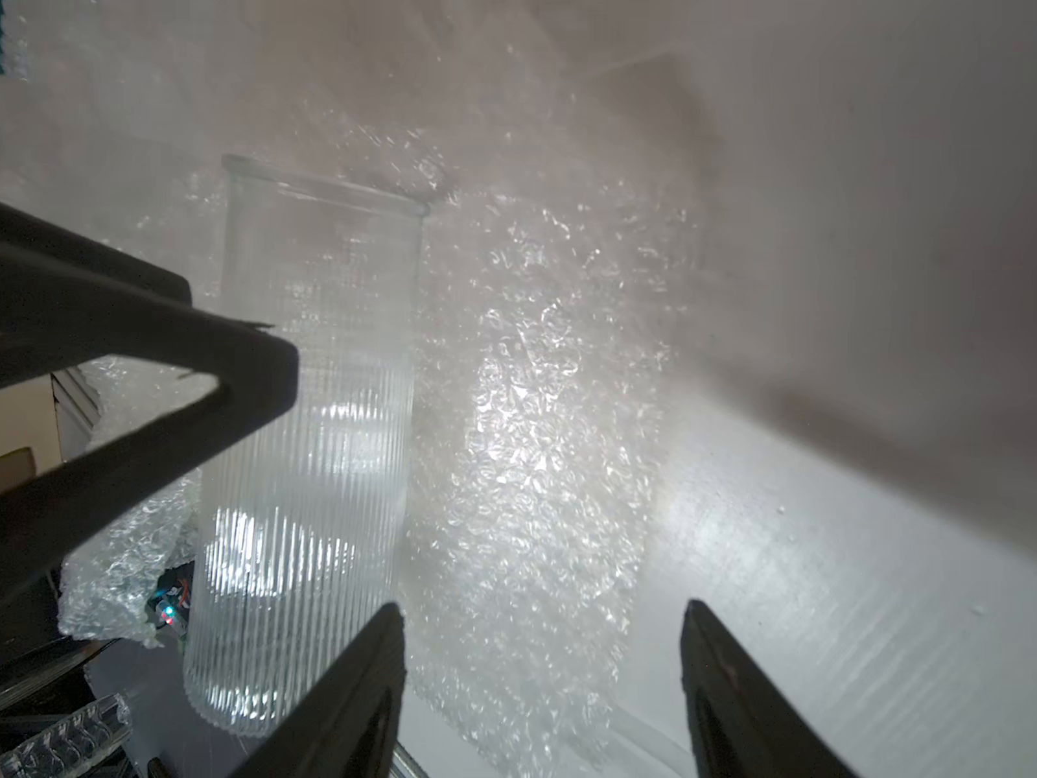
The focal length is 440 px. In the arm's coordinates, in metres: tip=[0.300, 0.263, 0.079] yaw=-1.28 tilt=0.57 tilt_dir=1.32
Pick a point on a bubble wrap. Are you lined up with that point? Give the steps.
Bubble wrap: at (423, 98)
Where the gripper would land: (624, 505)
Offset right in the image ≈ -0.080 m
Offset up in the image ≈ 0.136 m
Image right, in the arm's axes = (cos(yaw), sin(yaw)) = (cos(-1.28), sin(-1.28)) = (0.287, -0.958)
Image up, in the arm's axes = (-sin(yaw), cos(yaw)) = (0.958, 0.287)
Move = offset right · image right + offset up · image up = -0.080 · (0.287, -0.958) + 0.136 · (0.958, 0.287) = (0.107, 0.116) m
New position = tip + move = (0.300, 0.263) + (0.107, 0.116) = (0.407, 0.379) m
Distance to move = √(0.107² + 0.116²) = 0.158 m
Lined up (within 0.02 m)? 0.158 ≥ 0.02, so no
